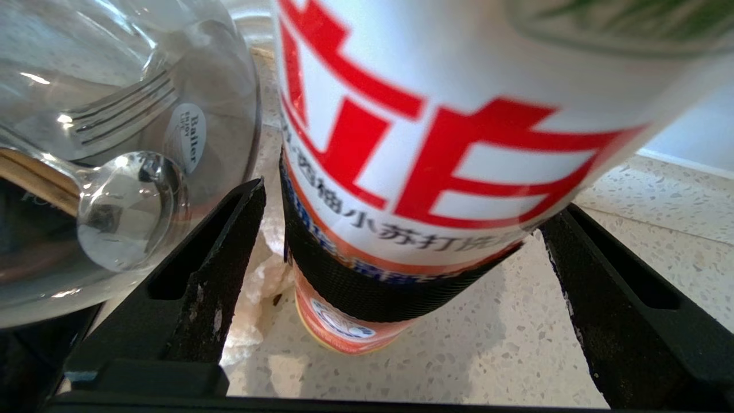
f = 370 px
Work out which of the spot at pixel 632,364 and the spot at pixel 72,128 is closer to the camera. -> The spot at pixel 632,364
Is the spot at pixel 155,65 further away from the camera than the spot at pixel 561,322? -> No
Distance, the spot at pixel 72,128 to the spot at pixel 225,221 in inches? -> Around 3.8 in
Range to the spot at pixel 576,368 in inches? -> Around 7.8 in
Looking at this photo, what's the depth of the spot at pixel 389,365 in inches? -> Around 7.3 in
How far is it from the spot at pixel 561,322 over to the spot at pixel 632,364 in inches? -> Around 5.6 in
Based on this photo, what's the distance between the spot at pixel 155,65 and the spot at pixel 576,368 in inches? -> Around 10.0 in
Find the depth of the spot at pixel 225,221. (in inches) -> Around 4.1 in
